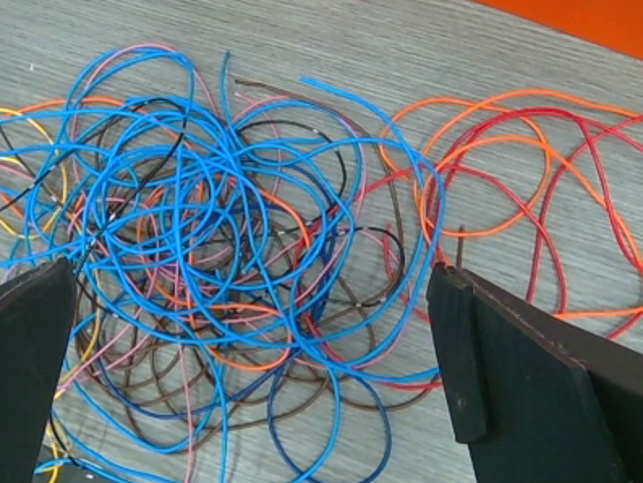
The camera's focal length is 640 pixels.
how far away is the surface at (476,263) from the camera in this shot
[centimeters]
approximately 30.5 cm

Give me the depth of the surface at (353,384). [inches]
approximately 11.7 in

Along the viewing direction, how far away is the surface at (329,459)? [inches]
approximately 11.6 in

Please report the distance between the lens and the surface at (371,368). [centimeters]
approximately 29.9 cm

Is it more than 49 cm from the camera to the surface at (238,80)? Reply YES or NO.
NO

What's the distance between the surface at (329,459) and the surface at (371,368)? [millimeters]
approximately 45 mm

